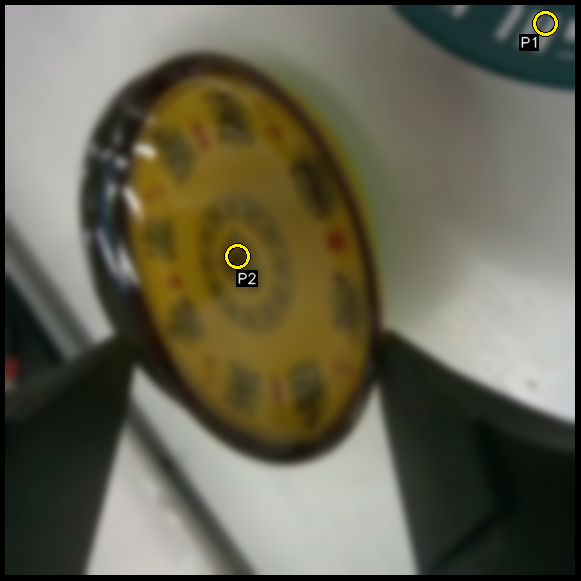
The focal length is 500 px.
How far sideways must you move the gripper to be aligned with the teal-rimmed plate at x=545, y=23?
0.08 m right

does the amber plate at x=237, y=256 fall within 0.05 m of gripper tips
yes

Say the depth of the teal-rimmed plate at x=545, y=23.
0.13 m

